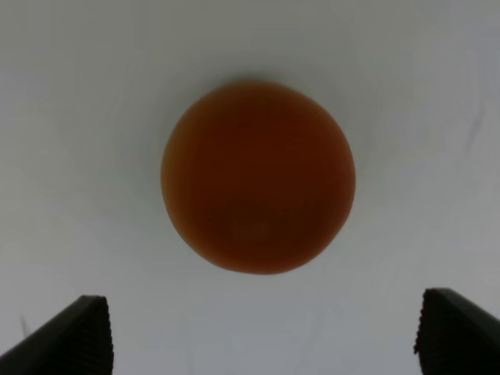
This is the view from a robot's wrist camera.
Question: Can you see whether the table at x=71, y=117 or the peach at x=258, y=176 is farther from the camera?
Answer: the table

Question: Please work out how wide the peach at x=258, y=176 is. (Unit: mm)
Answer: 64 millimeters

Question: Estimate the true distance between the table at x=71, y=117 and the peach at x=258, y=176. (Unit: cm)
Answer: 7.7 centimeters

